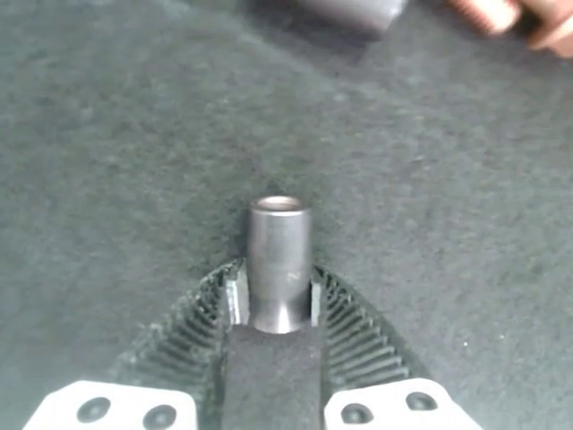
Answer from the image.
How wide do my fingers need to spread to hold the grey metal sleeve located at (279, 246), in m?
0.019m.

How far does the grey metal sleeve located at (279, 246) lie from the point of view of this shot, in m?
0.117m.

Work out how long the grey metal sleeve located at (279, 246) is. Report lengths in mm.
43mm.

